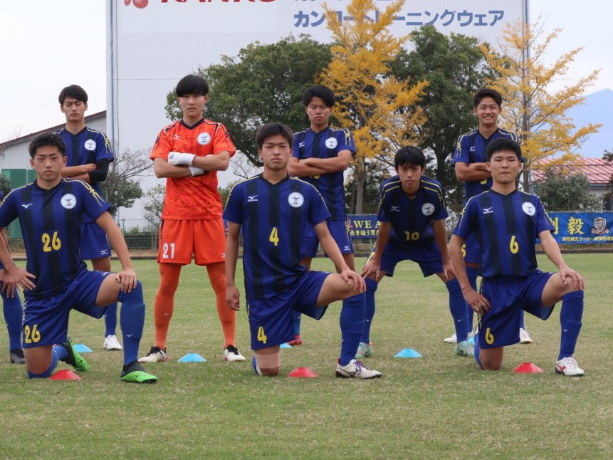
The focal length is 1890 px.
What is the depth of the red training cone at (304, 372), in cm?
1336.7
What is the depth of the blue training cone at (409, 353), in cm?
1535.2
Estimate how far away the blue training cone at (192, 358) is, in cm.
1503.9
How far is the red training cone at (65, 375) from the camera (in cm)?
1320.3
